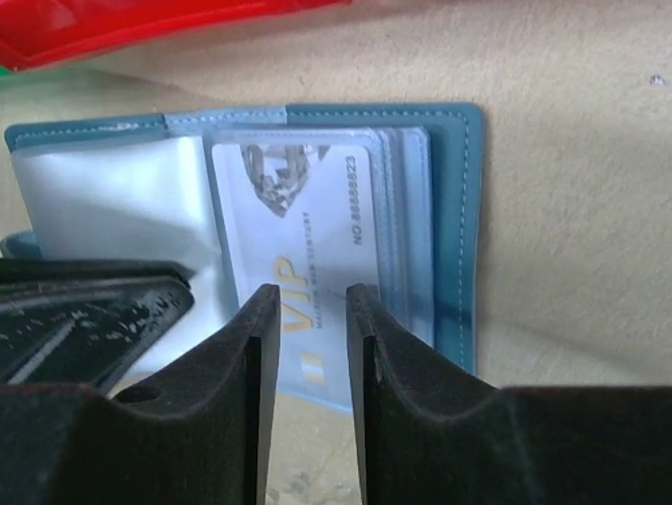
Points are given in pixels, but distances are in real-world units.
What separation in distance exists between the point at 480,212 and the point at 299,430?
12.0 cm

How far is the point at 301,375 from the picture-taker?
179 mm

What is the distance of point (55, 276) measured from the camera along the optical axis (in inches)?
6.38

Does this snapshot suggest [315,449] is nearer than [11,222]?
Yes

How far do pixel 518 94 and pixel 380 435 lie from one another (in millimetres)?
90

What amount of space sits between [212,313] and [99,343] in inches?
1.60

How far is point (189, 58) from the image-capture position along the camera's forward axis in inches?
6.64

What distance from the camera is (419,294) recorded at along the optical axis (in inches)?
5.99

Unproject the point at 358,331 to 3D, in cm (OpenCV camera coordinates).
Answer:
(0.5, 1.7, 11.4)

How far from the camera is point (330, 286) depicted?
158 mm

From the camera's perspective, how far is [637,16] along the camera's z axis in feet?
0.365

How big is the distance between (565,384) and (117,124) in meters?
0.167

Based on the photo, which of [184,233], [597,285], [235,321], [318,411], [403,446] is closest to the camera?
[403,446]

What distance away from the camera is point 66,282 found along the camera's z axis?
157 millimetres

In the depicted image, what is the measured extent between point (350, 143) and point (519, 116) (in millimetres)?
42

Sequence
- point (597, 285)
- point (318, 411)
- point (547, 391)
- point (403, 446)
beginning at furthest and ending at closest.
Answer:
point (318, 411) > point (597, 285) > point (403, 446) > point (547, 391)

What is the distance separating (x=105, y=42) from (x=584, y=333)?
0.494 ft

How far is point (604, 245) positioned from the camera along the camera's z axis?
132 millimetres

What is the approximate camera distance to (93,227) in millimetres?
187

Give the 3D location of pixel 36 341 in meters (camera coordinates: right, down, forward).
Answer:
(-0.088, 0.026, 0.151)

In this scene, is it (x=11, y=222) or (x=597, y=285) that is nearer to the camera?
(x=597, y=285)

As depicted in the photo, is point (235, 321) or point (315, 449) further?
point (315, 449)

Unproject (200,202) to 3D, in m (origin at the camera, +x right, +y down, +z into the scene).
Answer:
(-0.045, -0.017, 0.173)
